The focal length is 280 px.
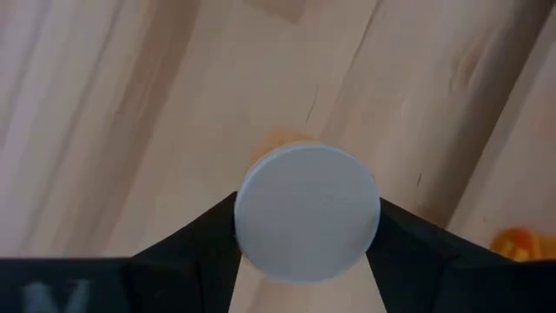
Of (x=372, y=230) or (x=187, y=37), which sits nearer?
(x=372, y=230)

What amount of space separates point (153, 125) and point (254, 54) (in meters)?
0.087

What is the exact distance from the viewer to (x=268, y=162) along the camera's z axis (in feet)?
0.271

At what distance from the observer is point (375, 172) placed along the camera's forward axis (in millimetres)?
216

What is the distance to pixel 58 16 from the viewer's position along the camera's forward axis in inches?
7.21

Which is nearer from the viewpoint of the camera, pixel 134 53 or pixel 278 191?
pixel 278 191

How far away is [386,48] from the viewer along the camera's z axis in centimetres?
20.7

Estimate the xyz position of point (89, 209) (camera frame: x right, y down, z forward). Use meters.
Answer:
(-0.134, 0.035, 0.197)

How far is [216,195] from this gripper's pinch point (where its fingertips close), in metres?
0.111

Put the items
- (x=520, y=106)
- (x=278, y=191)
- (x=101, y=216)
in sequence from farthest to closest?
(x=101, y=216) → (x=520, y=106) → (x=278, y=191)

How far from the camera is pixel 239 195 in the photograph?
0.084 m

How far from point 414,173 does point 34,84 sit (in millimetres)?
278

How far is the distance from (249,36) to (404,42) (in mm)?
115

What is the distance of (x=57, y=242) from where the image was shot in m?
0.196

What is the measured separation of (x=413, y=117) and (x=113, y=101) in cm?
21.8

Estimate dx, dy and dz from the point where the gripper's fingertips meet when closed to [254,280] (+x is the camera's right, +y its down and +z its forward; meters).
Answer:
(-0.029, 0.074, 0.105)

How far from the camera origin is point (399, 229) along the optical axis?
76mm

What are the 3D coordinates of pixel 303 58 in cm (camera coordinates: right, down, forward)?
(1.7, -7.2, 20.2)

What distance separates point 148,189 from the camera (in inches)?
7.86

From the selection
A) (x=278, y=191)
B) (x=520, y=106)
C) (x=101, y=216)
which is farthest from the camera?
(x=101, y=216)

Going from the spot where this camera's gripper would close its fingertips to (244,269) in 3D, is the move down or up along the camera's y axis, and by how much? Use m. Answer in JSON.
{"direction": "down", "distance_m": 0.064}

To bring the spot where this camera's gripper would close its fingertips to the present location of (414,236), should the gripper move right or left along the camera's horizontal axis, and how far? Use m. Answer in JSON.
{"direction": "right", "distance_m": 0.024}

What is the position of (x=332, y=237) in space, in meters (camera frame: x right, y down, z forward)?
(0.016, 0.024, 0.087)

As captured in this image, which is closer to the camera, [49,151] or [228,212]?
[228,212]

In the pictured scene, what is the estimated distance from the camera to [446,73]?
8.41 inches

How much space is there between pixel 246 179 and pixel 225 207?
0.013 meters

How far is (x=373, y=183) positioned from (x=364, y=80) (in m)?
0.143
